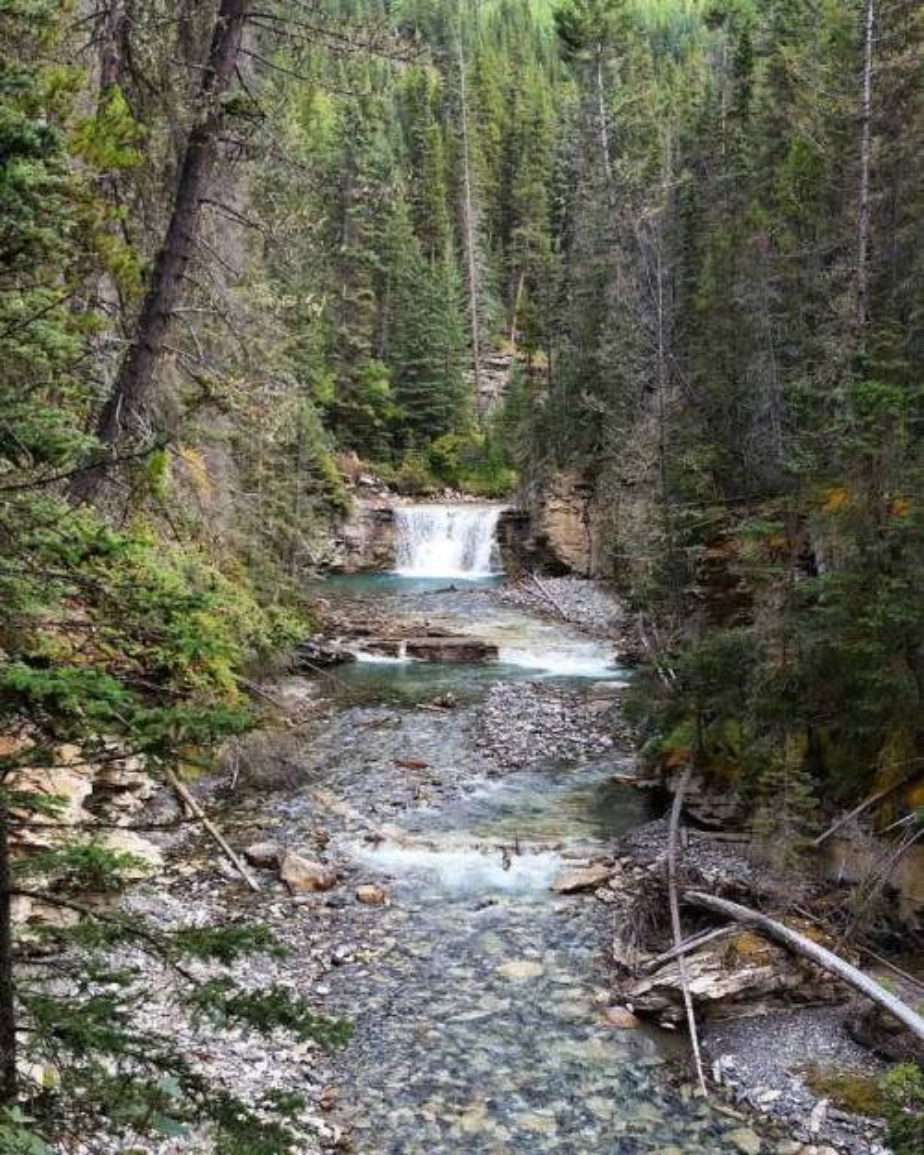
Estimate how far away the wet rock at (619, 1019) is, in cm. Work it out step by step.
Endpoints: (603, 1013), (639, 1022)
Real size ≈ 29.9 cm
Apparent size = √((639 − 603)² + (1022 − 1013)²) = 37 px
Focal length ≈ 930 px
Distance from the camera = focal length × real size ÷ apparent size = 930 × 29.9 ÷ 37 = 751.5 cm
